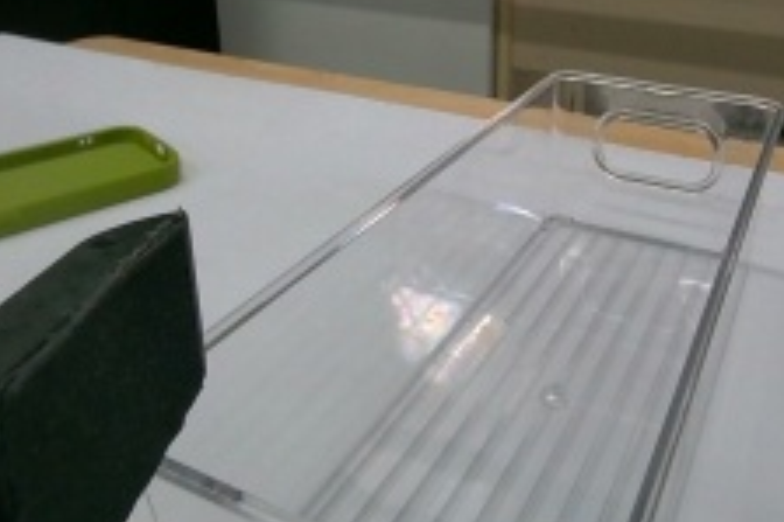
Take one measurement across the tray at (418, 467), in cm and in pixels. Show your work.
True span ~ 9.8 cm
Edge pixels: (255, 297), (688, 412)
Apparent span = sqrt((688 - 255)**2 + (412 - 297)**2) = 448 px
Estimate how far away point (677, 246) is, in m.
0.342
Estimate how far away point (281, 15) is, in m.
1.800
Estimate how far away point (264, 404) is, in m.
0.185
